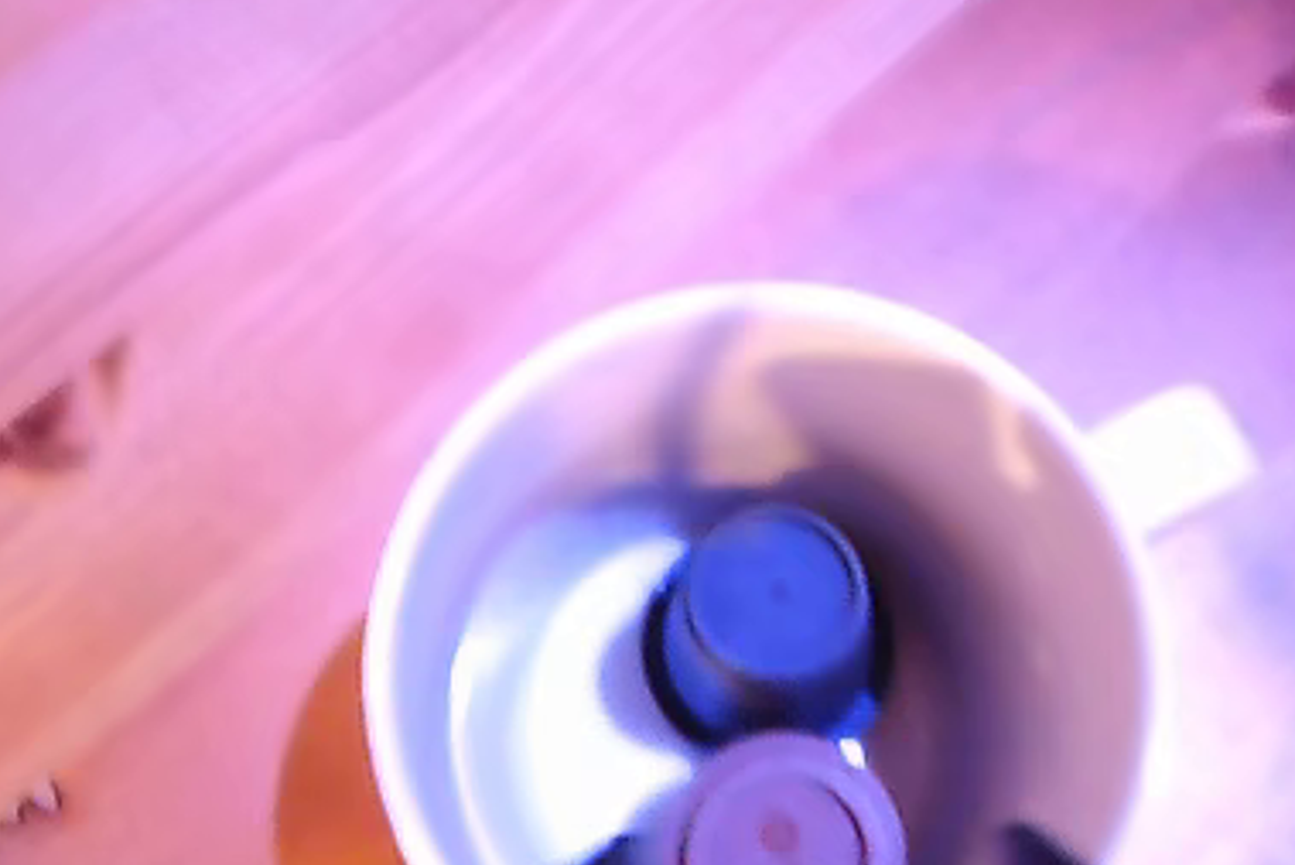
Q: teleop here, will the dark blue-looking tapered capsule fit between the pads at 1 cm open?
Options: Yes | No
A: No
Q: distance from camera to the dark blue-looking tapered capsule?
Options: 10 cm | 5 cm | 2 cm | 19 cm
A: 19 cm
